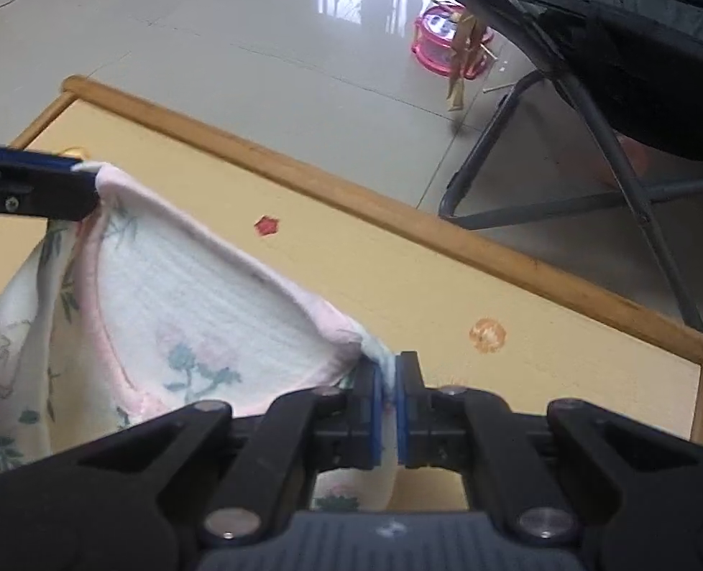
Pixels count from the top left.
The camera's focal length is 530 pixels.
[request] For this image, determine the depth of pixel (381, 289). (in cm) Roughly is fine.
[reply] 29
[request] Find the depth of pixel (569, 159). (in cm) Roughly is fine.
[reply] 98
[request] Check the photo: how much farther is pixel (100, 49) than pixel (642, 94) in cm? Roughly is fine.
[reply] 66
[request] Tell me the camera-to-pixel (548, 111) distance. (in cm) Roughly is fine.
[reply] 105
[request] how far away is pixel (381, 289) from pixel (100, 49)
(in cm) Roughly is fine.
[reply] 121
